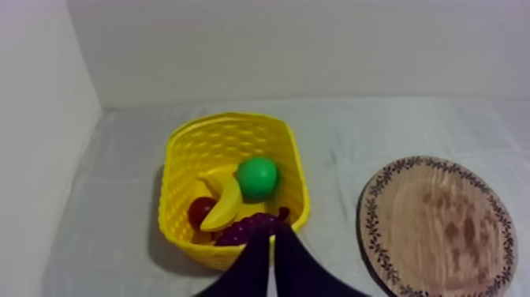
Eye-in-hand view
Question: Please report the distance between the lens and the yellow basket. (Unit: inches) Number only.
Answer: 15.8

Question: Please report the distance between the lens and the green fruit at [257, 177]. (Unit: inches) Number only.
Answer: 17.7

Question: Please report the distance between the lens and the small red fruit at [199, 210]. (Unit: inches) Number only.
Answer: 16.8

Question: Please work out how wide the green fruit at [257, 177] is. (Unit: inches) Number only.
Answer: 2.5

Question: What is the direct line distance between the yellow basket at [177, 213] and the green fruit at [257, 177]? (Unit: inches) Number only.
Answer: 5.0

